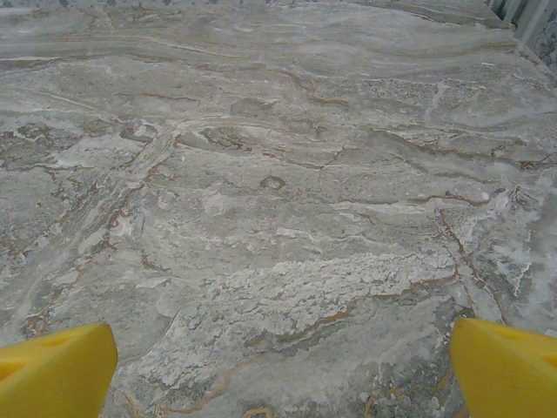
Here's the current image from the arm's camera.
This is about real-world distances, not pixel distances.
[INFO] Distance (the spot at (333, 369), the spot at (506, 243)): 11.4cm.
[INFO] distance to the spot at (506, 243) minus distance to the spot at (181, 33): -14.9cm.
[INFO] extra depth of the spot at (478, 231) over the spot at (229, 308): 2.5cm.
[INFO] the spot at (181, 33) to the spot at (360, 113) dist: 20.0cm.
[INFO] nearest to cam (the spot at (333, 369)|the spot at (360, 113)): The spot at (333, 369).
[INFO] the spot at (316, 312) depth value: 15.5cm.
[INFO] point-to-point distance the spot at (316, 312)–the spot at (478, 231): 10.1cm.
